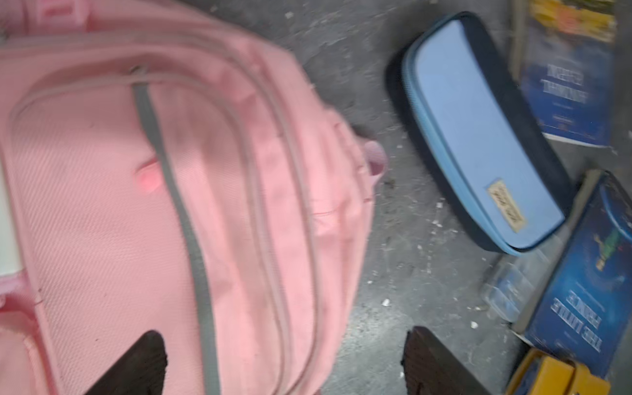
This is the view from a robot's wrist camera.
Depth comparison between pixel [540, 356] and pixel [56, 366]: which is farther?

pixel [540, 356]

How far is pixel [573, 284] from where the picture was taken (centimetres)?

42.5

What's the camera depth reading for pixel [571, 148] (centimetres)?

43.4

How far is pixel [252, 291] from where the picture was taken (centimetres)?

22.9

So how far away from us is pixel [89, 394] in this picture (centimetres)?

6.6

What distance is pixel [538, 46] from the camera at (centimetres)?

38.3

